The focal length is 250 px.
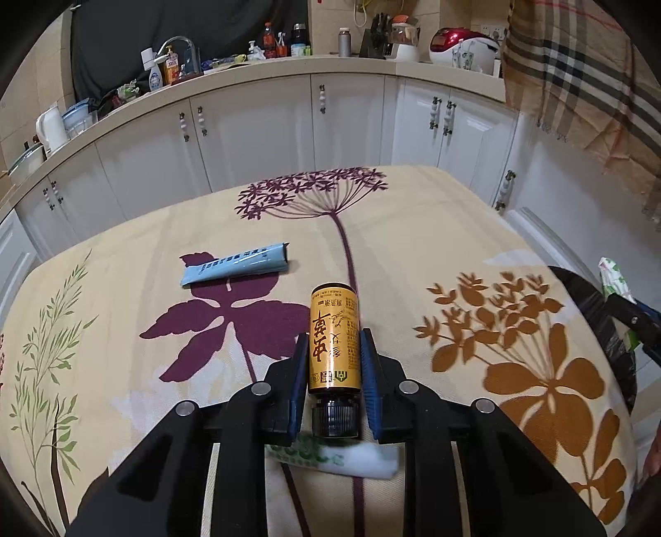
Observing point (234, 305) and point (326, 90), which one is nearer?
point (234, 305)

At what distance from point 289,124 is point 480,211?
0.825 m

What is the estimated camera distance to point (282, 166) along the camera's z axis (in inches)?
36.61

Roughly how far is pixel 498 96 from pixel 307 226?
592mm

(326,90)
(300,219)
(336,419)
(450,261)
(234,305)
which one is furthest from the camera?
(326,90)

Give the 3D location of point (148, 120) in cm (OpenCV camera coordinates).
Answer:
(-65.8, -55.5, 58.5)

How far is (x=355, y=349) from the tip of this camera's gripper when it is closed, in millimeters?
30

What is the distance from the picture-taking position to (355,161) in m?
1.009

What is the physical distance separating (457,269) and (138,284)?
0.265m

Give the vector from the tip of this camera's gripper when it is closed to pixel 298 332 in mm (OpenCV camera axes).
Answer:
(-21, -2, 15)

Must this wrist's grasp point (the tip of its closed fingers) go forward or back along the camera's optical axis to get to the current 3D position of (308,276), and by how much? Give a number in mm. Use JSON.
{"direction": "forward", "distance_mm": 46}

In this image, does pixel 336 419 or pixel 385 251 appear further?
pixel 385 251

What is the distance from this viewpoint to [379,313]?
0.154 metres

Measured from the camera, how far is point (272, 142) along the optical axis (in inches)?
33.16

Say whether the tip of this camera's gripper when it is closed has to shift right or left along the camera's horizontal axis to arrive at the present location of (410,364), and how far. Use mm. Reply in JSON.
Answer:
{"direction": "right", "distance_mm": 43}

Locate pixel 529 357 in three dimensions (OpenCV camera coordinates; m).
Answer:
(0.128, 0.052, 0.124)

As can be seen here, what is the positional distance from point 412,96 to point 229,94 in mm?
655

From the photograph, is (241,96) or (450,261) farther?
(241,96)

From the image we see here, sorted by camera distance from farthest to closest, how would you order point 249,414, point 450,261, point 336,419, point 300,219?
1. point 300,219
2. point 450,261
3. point 336,419
4. point 249,414

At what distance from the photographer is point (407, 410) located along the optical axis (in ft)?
0.226

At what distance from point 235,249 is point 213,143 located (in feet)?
2.671

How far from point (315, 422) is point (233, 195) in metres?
0.249

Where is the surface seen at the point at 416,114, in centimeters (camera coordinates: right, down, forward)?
(30.1, -59.2, 75.0)

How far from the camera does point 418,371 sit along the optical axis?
127mm

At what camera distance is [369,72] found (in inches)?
27.90

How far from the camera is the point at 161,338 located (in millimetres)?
140

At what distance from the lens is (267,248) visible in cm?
17.1
